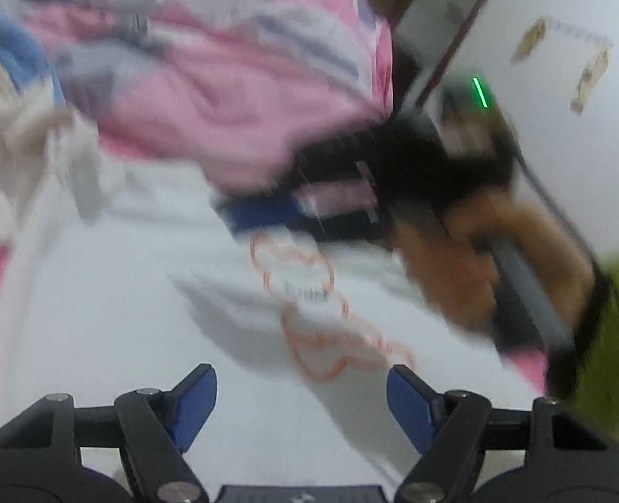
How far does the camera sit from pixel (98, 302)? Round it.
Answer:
Around 21 centimetres
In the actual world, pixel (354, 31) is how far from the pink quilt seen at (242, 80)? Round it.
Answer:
Around 33 centimetres
